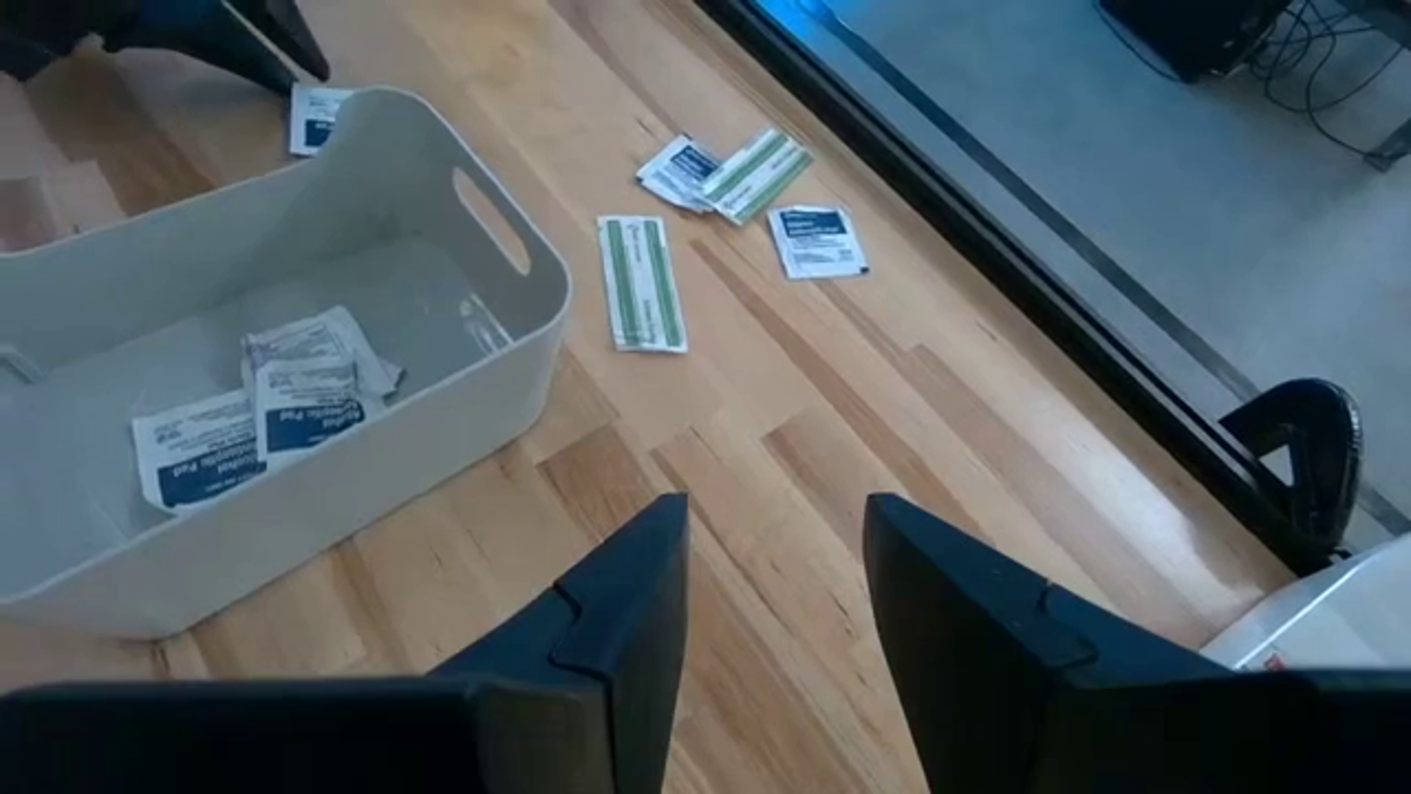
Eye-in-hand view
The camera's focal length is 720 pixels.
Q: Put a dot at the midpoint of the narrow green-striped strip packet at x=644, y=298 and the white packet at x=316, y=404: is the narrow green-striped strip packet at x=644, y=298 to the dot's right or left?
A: right
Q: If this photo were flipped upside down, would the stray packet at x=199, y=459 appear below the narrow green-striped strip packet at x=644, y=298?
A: no
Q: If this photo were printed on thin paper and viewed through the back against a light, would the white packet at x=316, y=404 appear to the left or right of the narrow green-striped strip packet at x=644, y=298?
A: right
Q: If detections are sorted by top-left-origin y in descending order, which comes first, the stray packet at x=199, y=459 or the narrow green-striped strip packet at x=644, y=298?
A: the stray packet
